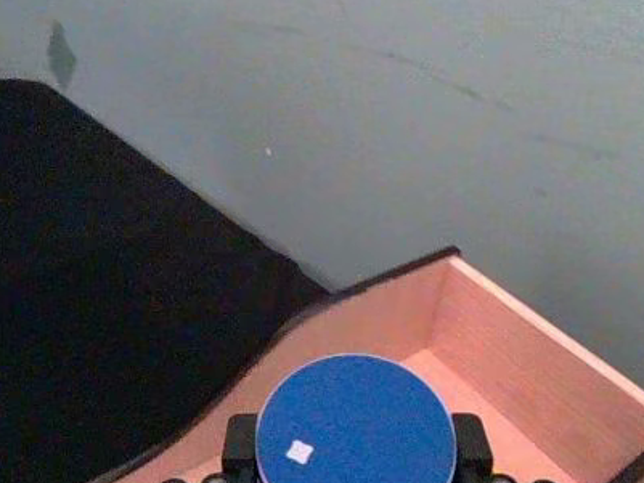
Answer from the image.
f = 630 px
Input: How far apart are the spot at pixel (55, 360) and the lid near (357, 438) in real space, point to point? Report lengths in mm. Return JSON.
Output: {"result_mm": 294}
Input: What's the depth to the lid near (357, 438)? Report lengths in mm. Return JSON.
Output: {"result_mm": 147}
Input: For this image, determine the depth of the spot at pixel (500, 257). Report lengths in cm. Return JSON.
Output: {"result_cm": 34.6}
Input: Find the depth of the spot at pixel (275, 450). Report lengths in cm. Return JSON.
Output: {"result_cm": 14.6}
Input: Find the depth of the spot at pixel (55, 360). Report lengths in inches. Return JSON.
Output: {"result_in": 15.2}
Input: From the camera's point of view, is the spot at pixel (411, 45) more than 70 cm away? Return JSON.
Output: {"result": false}
